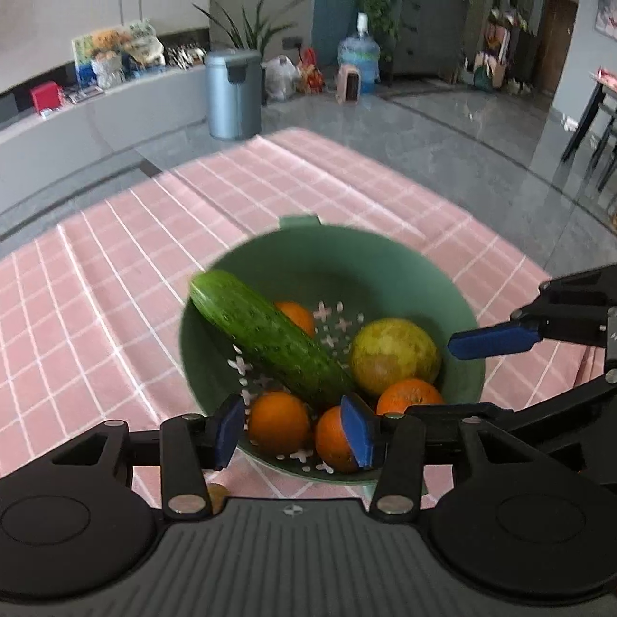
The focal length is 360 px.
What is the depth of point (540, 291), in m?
0.163
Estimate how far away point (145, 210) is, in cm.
41.6
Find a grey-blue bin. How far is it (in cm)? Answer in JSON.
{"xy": [234, 93], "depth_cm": 126.1}
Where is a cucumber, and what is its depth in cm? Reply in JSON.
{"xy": [267, 337], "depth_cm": 21.9}
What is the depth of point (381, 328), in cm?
24.4
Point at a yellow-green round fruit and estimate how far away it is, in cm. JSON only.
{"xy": [393, 356], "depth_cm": 22.9}
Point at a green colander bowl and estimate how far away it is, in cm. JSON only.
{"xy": [338, 247], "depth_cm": 28.4}
